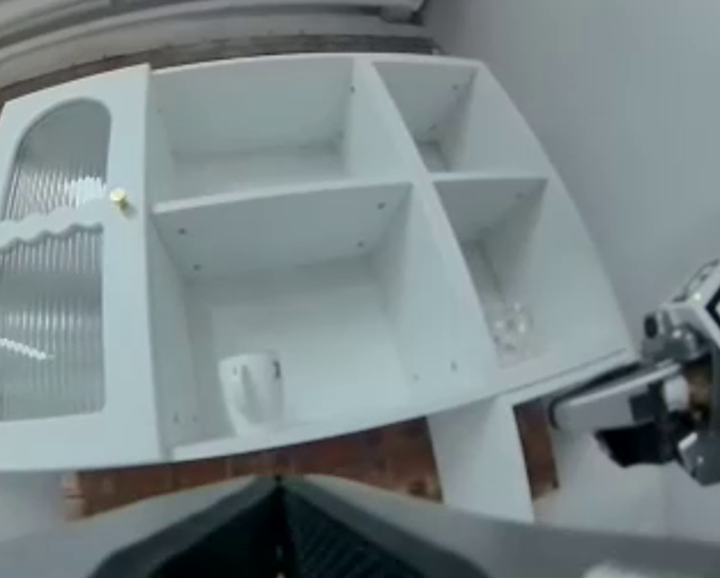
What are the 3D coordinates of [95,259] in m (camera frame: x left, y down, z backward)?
(0.328, -0.042, -0.354)

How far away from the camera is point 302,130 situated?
760 millimetres

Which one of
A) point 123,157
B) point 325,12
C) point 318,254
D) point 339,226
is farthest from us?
point 325,12

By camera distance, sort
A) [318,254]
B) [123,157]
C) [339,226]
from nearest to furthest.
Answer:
[123,157]
[339,226]
[318,254]

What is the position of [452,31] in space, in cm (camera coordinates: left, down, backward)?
(-38.8, -95.1, -117.7)

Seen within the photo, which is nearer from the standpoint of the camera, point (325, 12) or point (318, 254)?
point (318, 254)

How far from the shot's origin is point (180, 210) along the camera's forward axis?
42.5 centimetres

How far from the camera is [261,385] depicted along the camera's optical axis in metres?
0.380

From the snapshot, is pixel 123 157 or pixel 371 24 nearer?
pixel 123 157

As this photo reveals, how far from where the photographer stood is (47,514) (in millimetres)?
354

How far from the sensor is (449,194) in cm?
59.3

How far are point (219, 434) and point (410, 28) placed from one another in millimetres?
1582

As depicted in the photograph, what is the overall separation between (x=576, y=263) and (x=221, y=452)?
25.15 inches

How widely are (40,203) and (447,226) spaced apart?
59.8 cm

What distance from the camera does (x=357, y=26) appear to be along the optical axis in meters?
1.210

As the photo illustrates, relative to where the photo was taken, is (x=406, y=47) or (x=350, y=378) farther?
(x=406, y=47)

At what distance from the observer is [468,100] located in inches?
30.64

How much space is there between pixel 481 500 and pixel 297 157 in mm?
771

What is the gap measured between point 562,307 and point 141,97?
829 mm

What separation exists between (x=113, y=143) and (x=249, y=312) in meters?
0.381

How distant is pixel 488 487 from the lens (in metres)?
0.469

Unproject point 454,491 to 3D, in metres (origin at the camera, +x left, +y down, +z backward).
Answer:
(-0.176, 0.342, -0.561)

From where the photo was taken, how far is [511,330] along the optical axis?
51.2 cm
